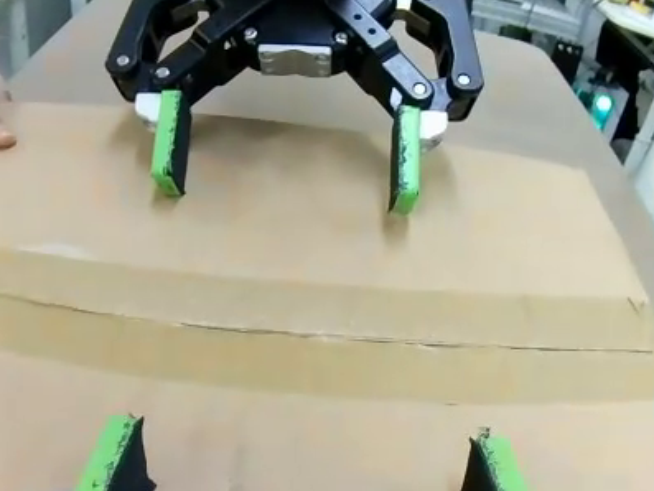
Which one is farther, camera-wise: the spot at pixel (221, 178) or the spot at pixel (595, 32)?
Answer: The spot at pixel (595, 32)
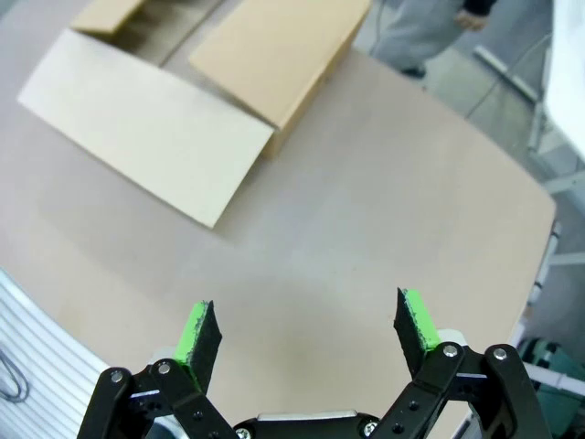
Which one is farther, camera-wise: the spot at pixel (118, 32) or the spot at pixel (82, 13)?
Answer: The spot at pixel (118, 32)
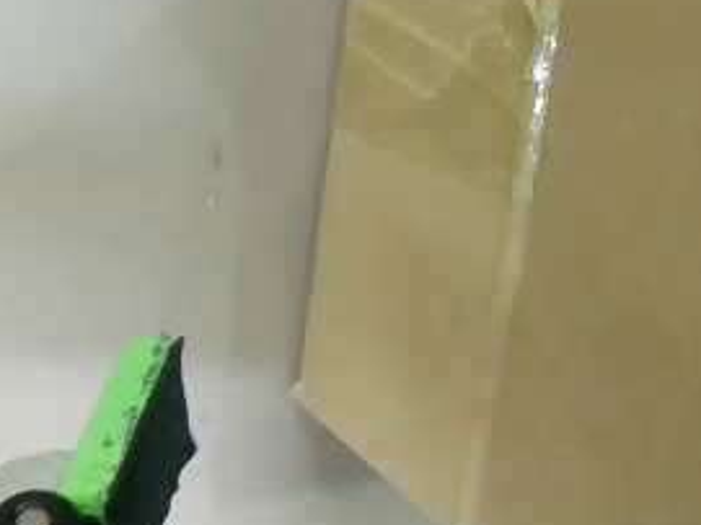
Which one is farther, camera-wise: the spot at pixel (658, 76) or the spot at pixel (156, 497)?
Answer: The spot at pixel (658, 76)
